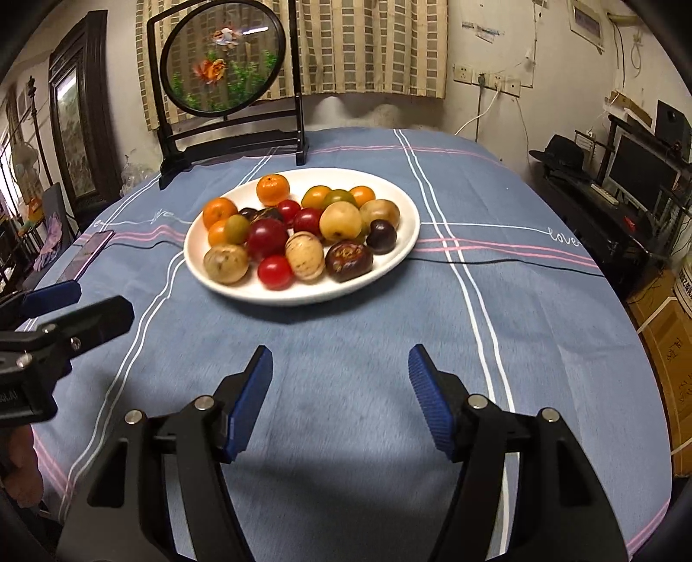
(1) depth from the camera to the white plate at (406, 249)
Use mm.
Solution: That's 220 millimeters.
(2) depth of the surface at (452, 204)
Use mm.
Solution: That's 324 millimeters.
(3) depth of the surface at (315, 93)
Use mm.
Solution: That's 908 millimeters.
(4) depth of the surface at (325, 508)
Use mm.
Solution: That's 110 millimeters.
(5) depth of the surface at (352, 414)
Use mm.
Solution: That's 153 millimeters.
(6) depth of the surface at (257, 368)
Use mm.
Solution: That's 98 millimeters.
